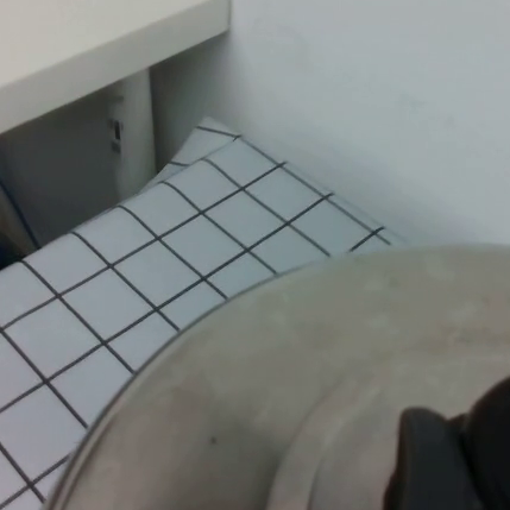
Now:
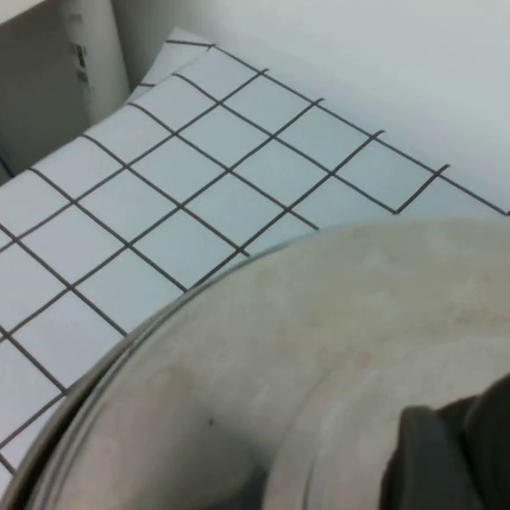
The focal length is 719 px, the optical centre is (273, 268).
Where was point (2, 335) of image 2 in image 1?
[42, 381]
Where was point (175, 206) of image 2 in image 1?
[199, 278]
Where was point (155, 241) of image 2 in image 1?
[180, 308]
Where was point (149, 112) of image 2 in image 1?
[180, 191]
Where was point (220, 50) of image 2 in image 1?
[245, 141]
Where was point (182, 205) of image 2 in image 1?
[205, 277]
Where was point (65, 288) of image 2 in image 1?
[99, 343]
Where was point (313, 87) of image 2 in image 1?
[325, 182]
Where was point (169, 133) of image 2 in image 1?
[196, 212]
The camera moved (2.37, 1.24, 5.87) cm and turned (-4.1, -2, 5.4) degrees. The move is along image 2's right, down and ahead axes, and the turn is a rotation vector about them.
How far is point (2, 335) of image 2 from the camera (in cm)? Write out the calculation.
Match in image 1: (42, 381)
Lens distortion: small
Corrected for the turn = (42, 381) rotated by (4.1, 2, -5.4) degrees = (80, 348)
Parallax in x = 80 − 2 = 78 px
Pixels from centre = 80 − 273 = -193 px
Depth = (focal length × move right − pixels from centre × move ahead) ÷ parallax = (719 × 2.37 − (-193) × 5.87) ÷ 78 = (1704.03 − (-1132.91)) ÷ 78 = 2836.94 ÷ 78 = 36.4 cm
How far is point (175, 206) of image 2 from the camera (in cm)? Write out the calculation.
Match in image 1: (199, 278)
Lens distortion: small
Corrected for the turn = (199, 278) rotated by (4.1, 2, -5.4) degrees = (223, 232)
Parallax in x = 223 − 175 = 48 px
Pixels from centre = 223 − 273 = -50 px
Depth = (focal length × move right − pixels from centre × move ahead) ÷ parallax = (719 × 2.37 − (-50) × 5.87) ÷ 48 = (1704.03 − (-293.5)) ÷ 48 = 1997.53 ÷ 48 = 41.6 cm
